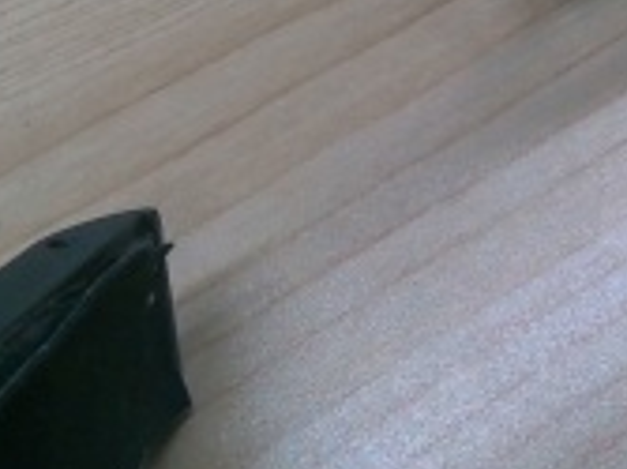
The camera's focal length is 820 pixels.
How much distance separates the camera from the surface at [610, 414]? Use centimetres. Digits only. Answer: 9.1
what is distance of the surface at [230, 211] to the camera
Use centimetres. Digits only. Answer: 11.1
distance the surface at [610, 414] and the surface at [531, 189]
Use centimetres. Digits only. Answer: 3.0
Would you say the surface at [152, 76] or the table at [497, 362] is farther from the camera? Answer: surface at [152, 76]
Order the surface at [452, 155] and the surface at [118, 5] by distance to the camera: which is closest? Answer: surface at [452, 155]
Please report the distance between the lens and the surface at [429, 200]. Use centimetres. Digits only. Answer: 10.6
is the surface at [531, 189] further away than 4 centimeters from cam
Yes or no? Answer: Yes
